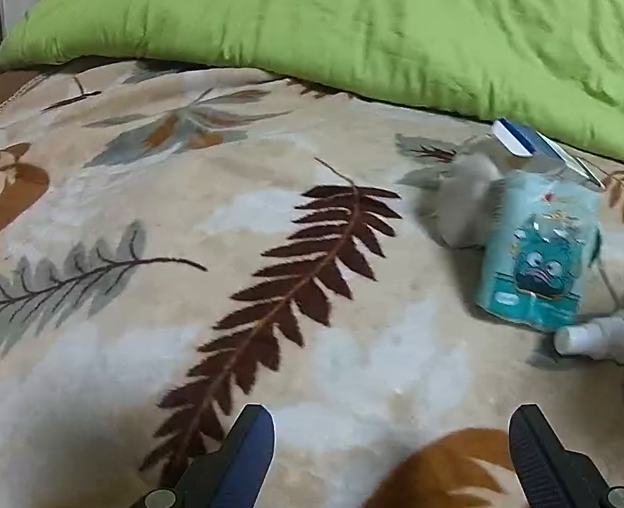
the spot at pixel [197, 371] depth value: 6.7 inches
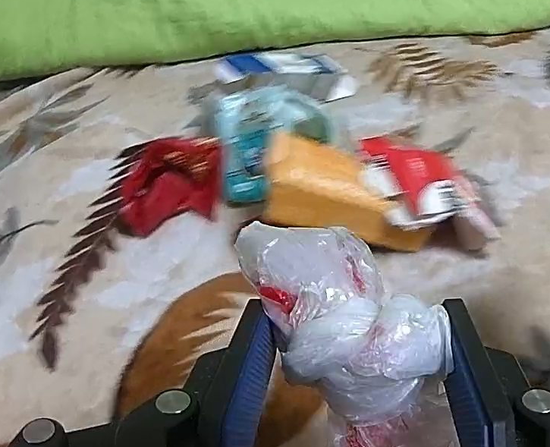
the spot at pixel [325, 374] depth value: 3.8 inches
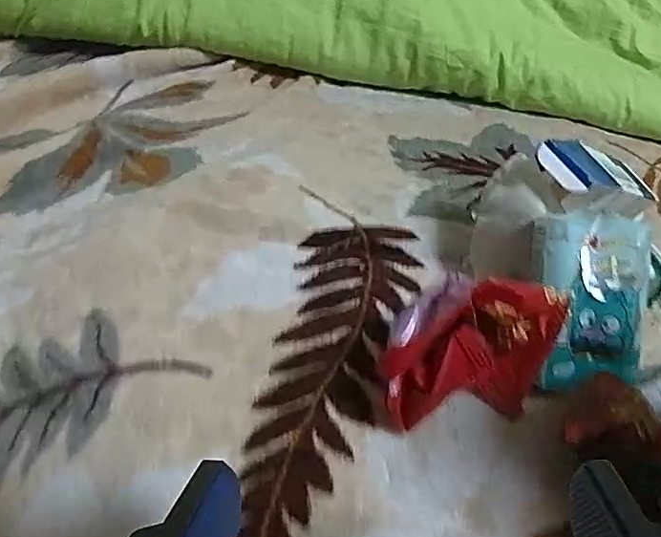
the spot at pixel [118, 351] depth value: 8.5 inches
